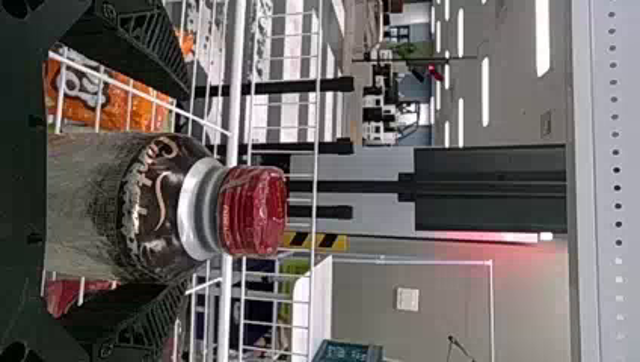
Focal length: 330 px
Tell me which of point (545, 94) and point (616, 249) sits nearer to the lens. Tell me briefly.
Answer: Point (616, 249) is closer.
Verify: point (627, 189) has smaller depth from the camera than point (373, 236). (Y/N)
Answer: Y
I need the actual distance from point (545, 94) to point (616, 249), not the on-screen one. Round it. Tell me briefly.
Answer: Roughly 13 ft.
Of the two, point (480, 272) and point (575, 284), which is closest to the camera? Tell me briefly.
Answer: Point (575, 284) is closer.
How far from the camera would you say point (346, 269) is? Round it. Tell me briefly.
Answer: 7 ft from the camera.
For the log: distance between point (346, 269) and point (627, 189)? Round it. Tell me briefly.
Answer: Estimated: 6 ft.
